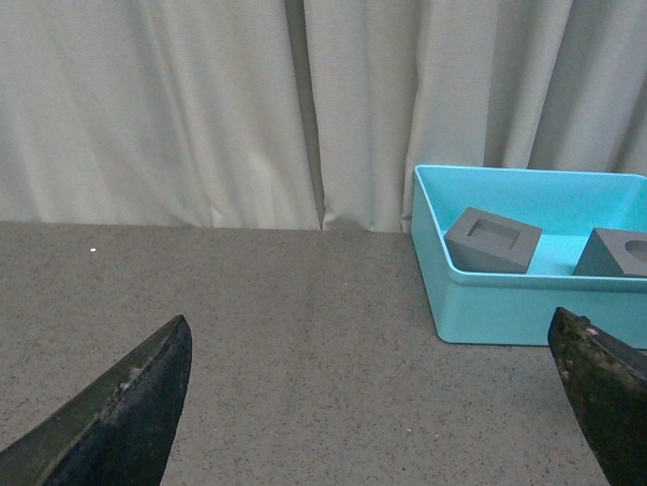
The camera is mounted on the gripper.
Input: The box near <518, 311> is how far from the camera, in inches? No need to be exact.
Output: I'd estimate 16 inches.
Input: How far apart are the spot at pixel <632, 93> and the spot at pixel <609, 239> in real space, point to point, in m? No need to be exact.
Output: I get 0.22 meters.
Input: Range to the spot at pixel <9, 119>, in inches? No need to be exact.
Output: It's roughly 22 inches from the lens.
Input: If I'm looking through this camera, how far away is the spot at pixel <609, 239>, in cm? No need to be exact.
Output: Depth: 49 centimeters.
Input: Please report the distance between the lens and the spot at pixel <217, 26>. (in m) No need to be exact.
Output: Roughly 0.49 meters.
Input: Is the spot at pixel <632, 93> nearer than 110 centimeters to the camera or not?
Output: Yes
